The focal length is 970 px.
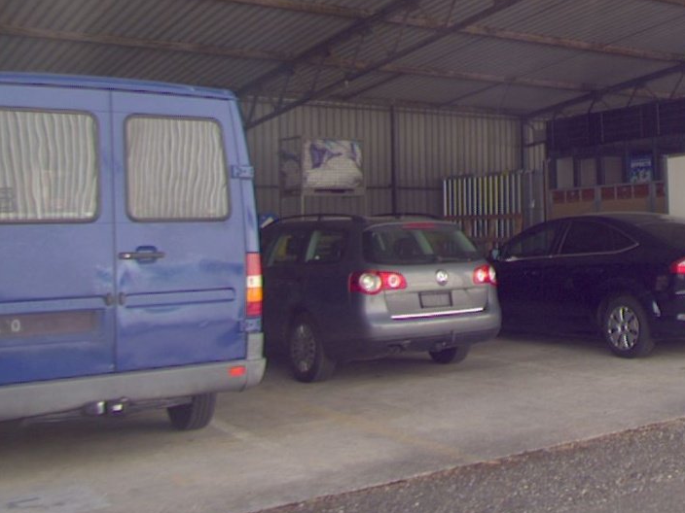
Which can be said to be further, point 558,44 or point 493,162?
point 493,162

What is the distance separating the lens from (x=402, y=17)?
14.4 metres

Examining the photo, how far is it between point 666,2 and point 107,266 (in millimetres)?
12318

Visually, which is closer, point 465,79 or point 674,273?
point 674,273

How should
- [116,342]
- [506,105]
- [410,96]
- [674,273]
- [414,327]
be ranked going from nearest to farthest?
[116,342] < [414,327] < [674,273] < [410,96] < [506,105]

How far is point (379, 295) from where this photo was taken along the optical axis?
858 cm

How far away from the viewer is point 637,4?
614 inches

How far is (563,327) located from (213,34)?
28.7ft

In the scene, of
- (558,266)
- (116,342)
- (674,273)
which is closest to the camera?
(116,342)

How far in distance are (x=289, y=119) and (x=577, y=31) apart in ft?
22.4

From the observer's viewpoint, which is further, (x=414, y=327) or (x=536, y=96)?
(x=536, y=96)

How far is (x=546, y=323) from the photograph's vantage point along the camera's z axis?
1082cm

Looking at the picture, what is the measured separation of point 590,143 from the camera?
1857 cm

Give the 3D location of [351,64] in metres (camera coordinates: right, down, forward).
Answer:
(0.20, -3.51, 18.52)

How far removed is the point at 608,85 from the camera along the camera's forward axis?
68.9 feet

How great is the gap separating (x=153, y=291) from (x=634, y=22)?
12.9 metres

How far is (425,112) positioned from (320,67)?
4.29m

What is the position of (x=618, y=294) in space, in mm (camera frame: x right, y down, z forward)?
(2910, 411, 9954)

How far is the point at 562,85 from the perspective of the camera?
2086 cm

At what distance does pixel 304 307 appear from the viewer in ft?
30.9

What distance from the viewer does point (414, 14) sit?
52.0 ft

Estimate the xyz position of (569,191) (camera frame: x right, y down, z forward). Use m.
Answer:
(4.18, -1.13, 17.51)

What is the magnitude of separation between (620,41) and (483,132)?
597 centimetres
